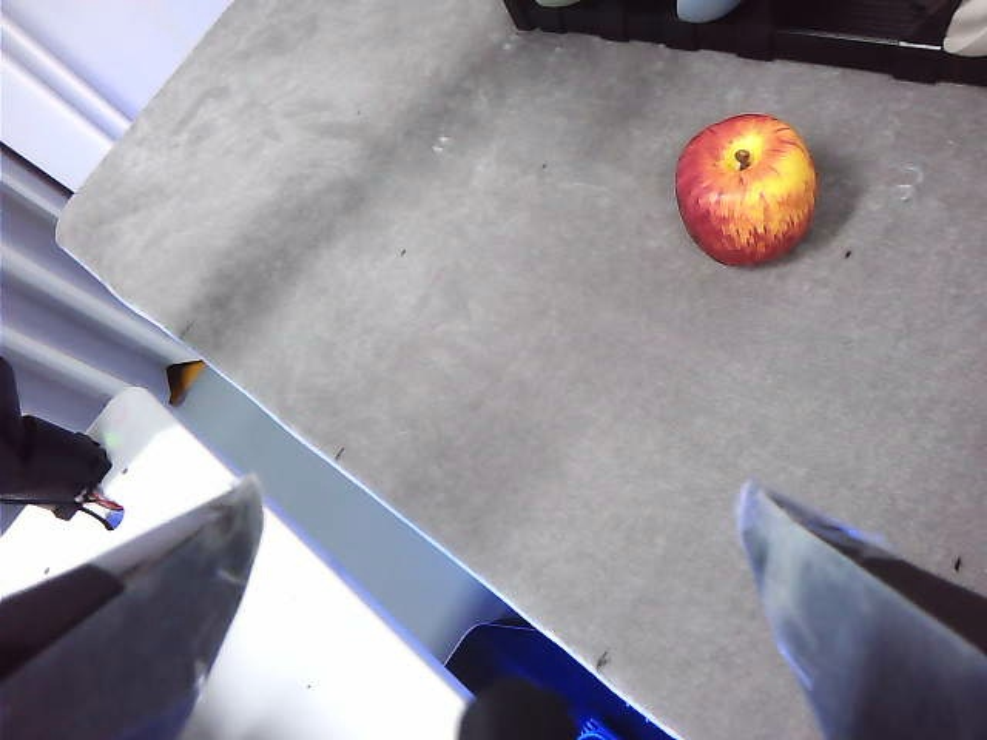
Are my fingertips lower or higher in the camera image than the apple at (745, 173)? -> In the camera image, the fingertips appear lower than the apple at (745, 173).
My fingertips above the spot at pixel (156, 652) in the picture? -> Yes.
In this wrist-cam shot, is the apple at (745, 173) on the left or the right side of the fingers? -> Right.
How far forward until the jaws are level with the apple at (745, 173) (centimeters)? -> It's 24.9 centimeters.
